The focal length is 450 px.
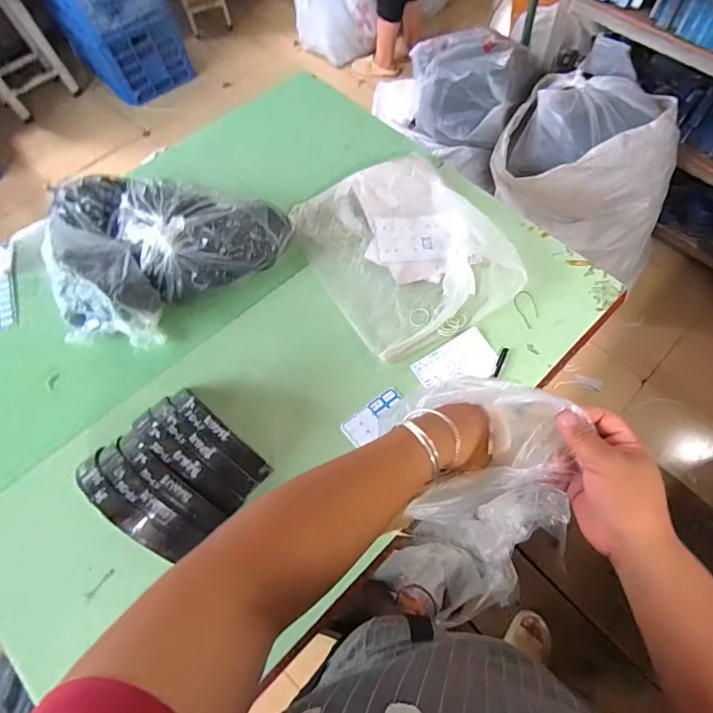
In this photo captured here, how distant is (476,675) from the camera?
25.1cm

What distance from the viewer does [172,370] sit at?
3.017 feet

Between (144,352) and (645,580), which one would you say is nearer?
(645,580)

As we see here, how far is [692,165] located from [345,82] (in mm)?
1723

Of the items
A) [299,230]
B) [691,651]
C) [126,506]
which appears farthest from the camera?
[299,230]

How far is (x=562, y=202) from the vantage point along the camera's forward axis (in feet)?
4.903

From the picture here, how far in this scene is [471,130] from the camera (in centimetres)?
159.3

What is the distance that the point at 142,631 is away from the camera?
0.247 m

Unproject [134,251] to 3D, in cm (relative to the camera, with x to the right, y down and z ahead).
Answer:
(-39.1, -18.9, 88.6)

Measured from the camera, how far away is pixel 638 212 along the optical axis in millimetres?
1407

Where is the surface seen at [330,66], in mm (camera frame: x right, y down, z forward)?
(-107, -1520, 2462)

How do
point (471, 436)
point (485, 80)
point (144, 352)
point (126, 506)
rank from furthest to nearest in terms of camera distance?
point (485, 80)
point (144, 352)
point (126, 506)
point (471, 436)

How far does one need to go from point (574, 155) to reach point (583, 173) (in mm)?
79

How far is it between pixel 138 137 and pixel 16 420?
1911 mm

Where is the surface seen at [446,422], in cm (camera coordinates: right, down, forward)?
(8.7, 6.1, 40.4)

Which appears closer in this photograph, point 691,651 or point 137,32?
point 691,651

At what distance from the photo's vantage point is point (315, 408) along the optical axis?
85.4 cm

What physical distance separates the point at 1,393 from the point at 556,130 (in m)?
1.571

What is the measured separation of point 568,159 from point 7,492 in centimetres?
159.7

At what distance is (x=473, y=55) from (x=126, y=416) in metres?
1.522

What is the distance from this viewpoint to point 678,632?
0.271 m

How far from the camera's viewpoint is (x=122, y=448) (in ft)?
2.391
